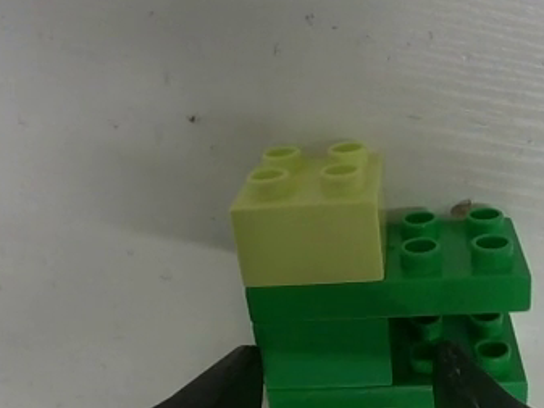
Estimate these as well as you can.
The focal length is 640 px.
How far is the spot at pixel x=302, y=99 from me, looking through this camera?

0.157 meters

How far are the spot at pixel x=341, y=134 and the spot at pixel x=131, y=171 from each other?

0.056 meters

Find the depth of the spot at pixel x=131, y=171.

0.174 meters

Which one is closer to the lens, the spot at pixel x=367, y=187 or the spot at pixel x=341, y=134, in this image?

the spot at pixel x=367, y=187

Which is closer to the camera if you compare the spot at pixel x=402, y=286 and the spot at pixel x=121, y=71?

the spot at pixel x=402, y=286

